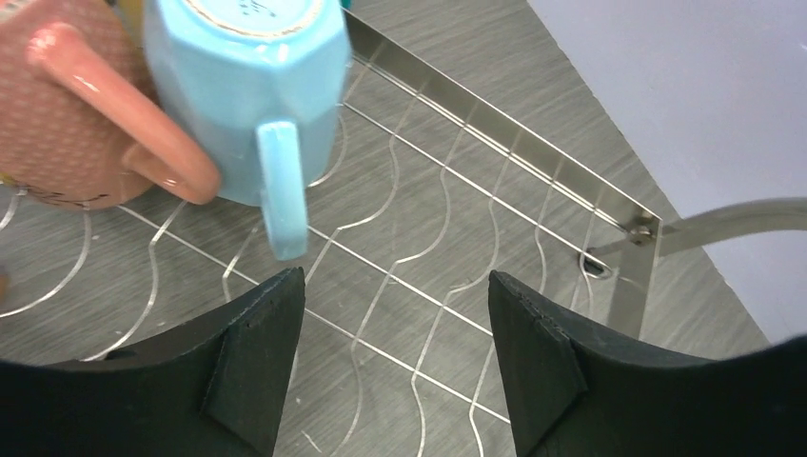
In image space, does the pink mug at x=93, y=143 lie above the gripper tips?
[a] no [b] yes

b

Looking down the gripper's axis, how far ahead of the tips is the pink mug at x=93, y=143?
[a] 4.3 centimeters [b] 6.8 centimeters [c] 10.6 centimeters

a

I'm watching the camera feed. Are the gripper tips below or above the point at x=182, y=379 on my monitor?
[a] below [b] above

b

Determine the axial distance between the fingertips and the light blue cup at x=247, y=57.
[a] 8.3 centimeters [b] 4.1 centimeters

b

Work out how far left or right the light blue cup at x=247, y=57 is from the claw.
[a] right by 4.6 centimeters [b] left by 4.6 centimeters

b

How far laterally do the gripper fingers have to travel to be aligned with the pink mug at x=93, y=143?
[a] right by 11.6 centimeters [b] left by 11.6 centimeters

b

